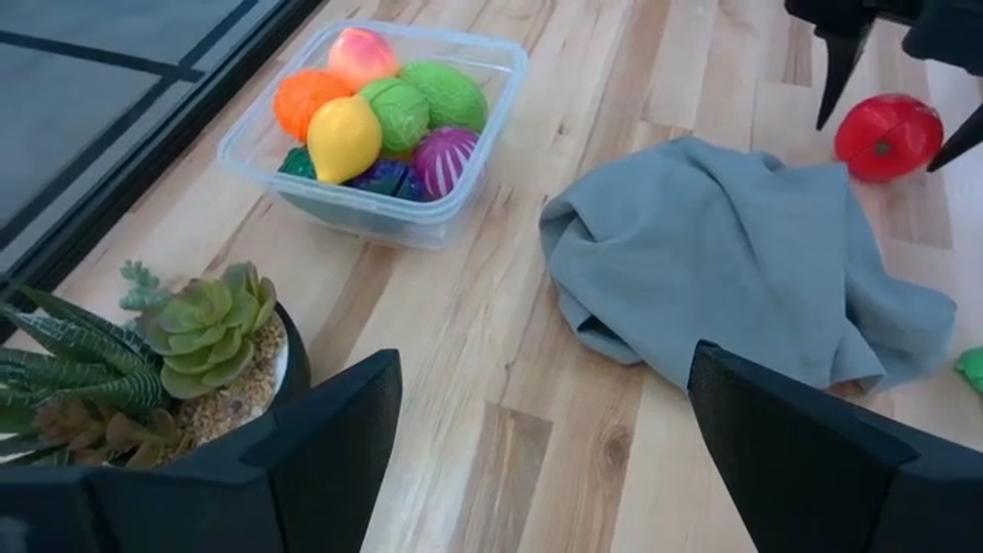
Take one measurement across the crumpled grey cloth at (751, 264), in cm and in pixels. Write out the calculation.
True span ≈ 19.3 cm
Edge pixels: (547, 263), (883, 265)
Apparent span = √((883 − 547)² + (265 − 263)²) = 336 px
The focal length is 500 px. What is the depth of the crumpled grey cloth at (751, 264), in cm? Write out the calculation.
Distance from the camera = focal length × true span ÷ apparent span = 500 × 19.3 ÷ 336 = 28.7 cm
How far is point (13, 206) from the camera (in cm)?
159.9
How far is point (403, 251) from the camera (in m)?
0.349
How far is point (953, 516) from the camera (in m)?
0.051
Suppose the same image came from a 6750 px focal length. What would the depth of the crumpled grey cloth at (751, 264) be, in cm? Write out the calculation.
Distance from the camera = focal length × true span ÷ apparent span = 6750 × 19.3 ÷ 336 = 387.7 cm
